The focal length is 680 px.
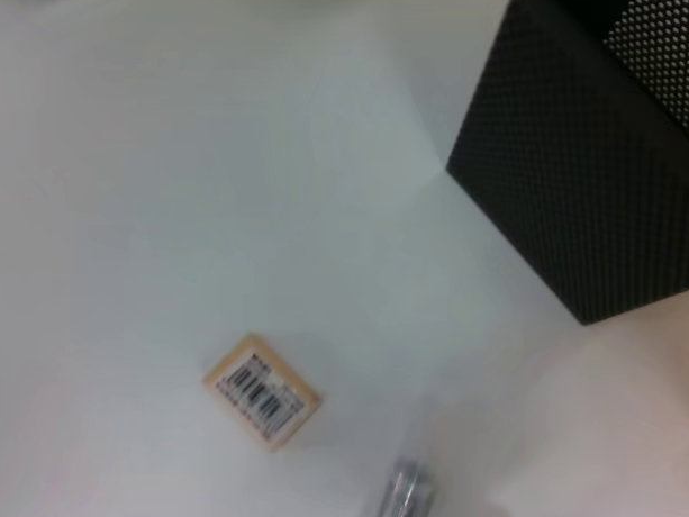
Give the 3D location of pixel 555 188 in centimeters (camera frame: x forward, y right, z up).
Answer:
(17.2, 5.3, 1.8)

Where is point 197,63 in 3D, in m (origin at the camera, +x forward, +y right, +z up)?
(0.243, -0.052, 0.069)

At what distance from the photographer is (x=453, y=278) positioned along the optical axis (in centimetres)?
22.5

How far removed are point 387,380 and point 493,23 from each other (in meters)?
0.132

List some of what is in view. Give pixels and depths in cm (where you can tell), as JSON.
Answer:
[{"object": "eraser", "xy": [262, 392], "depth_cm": 21.3}, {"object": "black mesh pen holder", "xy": [587, 155]}]

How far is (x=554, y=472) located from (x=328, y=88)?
14.7cm

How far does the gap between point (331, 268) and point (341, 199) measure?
0.024m

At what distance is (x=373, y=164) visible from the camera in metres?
0.234

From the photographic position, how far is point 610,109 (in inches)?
5.17

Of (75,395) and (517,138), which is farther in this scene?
(75,395)

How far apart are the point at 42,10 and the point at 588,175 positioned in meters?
0.201

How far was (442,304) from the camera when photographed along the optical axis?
223 mm

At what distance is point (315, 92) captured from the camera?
0.786 feet

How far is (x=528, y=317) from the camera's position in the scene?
0.222 meters

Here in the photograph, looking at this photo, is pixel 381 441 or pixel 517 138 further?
pixel 381 441

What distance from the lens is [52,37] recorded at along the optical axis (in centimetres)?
24.6

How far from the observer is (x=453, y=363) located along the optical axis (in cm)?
21.9

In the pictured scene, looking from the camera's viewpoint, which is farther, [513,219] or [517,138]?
[513,219]
